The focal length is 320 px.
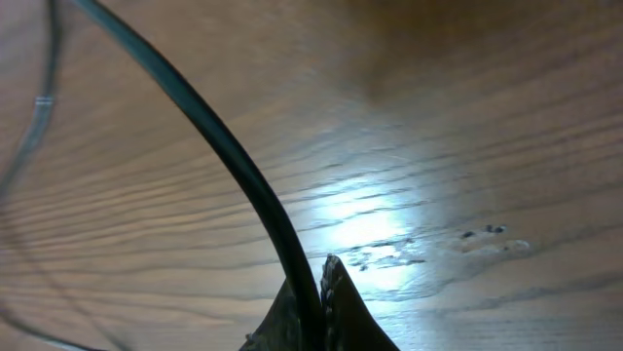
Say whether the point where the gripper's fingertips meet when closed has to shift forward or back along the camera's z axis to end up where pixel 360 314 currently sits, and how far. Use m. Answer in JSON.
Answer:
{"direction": "back", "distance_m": 0.032}

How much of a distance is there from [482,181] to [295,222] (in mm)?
90

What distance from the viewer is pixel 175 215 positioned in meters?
0.189

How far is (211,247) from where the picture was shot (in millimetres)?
192

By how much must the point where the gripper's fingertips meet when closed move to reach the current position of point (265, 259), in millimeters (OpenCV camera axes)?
(-25, 15, 89)

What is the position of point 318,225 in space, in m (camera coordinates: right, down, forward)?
(0.005, 0.027, 0.163)

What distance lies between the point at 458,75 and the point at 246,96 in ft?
0.289

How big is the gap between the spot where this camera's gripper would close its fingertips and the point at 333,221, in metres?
0.067

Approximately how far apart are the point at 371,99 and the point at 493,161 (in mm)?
54

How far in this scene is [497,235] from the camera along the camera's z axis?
0.138 meters

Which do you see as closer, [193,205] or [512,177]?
[512,177]

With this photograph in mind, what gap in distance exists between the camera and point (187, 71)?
0.479 ft

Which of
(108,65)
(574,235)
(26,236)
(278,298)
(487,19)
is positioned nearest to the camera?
(278,298)

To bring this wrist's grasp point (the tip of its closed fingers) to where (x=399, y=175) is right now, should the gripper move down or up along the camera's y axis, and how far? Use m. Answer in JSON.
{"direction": "up", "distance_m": 0.034}

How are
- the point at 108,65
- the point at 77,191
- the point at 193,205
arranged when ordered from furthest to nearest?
the point at 77,191
the point at 193,205
the point at 108,65

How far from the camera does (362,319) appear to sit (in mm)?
62

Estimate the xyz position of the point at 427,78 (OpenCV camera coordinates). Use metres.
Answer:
(0.045, -0.036, 0.120)

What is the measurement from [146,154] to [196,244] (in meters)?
0.061

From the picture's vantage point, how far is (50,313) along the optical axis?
0.950ft

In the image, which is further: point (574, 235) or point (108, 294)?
point (108, 294)

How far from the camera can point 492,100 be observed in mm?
117

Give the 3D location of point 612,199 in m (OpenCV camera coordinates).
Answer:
(0.116, 0.010, 0.120)

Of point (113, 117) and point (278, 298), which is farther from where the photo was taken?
point (113, 117)

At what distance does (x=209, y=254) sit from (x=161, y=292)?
0.214 ft

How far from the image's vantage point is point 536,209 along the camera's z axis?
0.423 ft

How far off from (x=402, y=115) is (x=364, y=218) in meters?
0.053

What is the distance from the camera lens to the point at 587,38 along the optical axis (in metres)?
0.102
